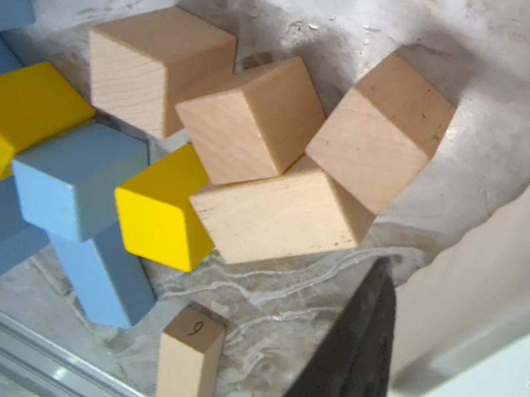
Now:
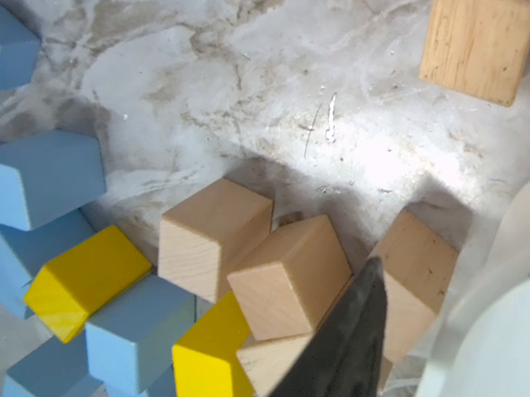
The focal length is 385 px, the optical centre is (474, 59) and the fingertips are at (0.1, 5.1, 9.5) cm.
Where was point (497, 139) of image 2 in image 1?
out of view
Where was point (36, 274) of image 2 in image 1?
out of view
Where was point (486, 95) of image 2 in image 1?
out of view
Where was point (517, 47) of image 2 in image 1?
out of view
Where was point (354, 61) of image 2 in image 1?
out of view
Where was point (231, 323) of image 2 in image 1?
[188, 171]
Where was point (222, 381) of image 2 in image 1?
[174, 229]
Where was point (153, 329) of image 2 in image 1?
[95, 173]
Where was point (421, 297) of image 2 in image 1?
[411, 136]
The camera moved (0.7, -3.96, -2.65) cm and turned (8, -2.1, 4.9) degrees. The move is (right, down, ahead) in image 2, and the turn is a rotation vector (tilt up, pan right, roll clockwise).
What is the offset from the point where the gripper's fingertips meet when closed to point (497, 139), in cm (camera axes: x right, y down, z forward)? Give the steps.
In image 1: out of view, so can't triangulate
Depth ≈ 14.6 cm
Right of the camera ≈ 0.9 cm
Down from the camera ≈ 2.8 cm
From the fingertips = (right, down, depth) − fingertips = (0.9, 2.8, 14.6) − (0.1, 5.1, 9.5) = (0.8, -2.3, 5.1) cm
Would the fingertips close on that exact spot? no
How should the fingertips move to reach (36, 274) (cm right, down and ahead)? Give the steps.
In image 1: out of view, so can't triangulate
Depth ≈ 18.3 cm
Right of the camera ≈ -20.9 cm
Down from the camera ≈ 9.6 cm
From the fingertips = (right, down, depth) − fingertips = (-20.9, 9.6, 18.3) − (0.1, 5.1, 9.5) = (-21.0, 4.5, 8.8) cm
Would the fingertips close on that exact spot? no
